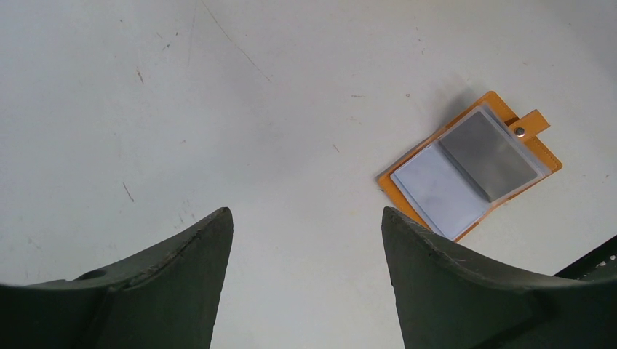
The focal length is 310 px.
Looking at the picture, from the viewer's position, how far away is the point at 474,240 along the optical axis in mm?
336

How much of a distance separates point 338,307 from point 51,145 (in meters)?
0.377

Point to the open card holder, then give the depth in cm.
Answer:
(470, 166), 33.0 cm

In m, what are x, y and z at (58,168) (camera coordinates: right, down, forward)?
(-0.291, -0.009, 0.358)

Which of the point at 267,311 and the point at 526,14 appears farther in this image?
the point at 526,14

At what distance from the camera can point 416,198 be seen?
0.335 m

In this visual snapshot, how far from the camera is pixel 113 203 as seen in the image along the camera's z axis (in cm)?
35.1

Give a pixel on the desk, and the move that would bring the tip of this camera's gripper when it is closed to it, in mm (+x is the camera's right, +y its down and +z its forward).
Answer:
[218, 87], offset (-107, -122, 220)

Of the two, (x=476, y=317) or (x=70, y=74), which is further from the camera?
(x=70, y=74)

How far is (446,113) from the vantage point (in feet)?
1.172

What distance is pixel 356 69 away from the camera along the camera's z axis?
368 millimetres

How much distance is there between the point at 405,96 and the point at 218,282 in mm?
310

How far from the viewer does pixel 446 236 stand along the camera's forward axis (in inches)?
12.83

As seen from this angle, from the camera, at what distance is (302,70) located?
370mm

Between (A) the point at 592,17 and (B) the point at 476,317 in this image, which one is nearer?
(B) the point at 476,317

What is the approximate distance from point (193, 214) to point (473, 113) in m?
0.317

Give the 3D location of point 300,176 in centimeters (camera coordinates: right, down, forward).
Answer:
(-1.0, 0.1, 35.0)

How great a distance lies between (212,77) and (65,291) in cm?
35.9

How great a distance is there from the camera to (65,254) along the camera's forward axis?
1.125ft
